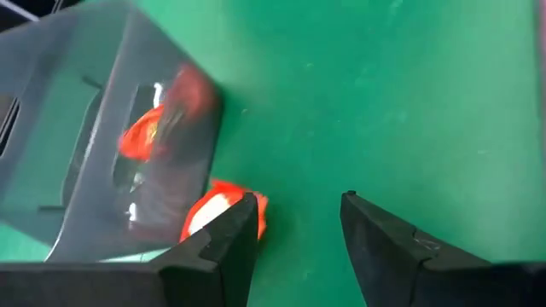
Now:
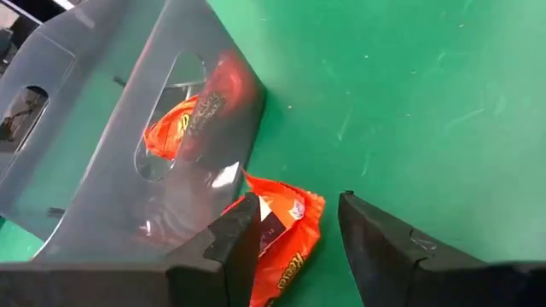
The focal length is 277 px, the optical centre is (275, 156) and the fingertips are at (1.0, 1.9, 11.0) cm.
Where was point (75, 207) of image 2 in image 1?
[73, 212]
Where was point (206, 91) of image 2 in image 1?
[170, 101]
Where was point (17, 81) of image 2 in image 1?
out of view
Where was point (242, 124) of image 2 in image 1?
[204, 127]
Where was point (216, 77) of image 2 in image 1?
[177, 87]
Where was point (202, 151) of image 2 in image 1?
[171, 153]
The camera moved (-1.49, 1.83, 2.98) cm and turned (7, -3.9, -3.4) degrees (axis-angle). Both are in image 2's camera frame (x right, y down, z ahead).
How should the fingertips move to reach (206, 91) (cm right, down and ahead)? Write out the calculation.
Same point in image 1: (170, 101)
Lens distortion: small
Corrected for the turn = (170, 101) rotated by (-7, 3.9, 3.4) degrees = (195, 131)
Shift in y = 131 - 91 = 40 px
Pixels from centre = 131 - 156 = -25 px
Depth = (focal length * move down - pixels from centre * move ahead) / shift = (277 * 1.83 - (-25) * 2.98) / 40 = (506.91 - (-74.5)) / 40 = 581.41 / 40 = 14.5 cm
Right of the camera = (x - centre x) * depth / focal length = (206 - 275) * 14.5 / 277 = -3.6 cm
Down from the camera = (y - centre y) * depth / focal length = (91 - 156) * 14.5 / 277 = -3.4 cm
From the fingertips = (right, down, depth) - fingertips = (-3.6, -3.4, 14.5) - (1.0, 1.9, 11.0) = (-4.6, -5.3, 3.5) cm
Is that point where the fingertips would close? no
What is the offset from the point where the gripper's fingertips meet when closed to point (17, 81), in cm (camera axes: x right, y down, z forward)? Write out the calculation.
Same point in image 1: out of view, so can't triangulate
Estimated depth: about 21.6 cm
Right of the camera: about -20.4 cm
Down from the camera: about -5.9 cm
From the fingertips = (right, down, depth) - fingertips = (-20.4, -5.9, 21.6) - (1.0, 1.9, 11.0) = (-21.4, -7.8, 10.6) cm
Is that point where the fingertips would close? no
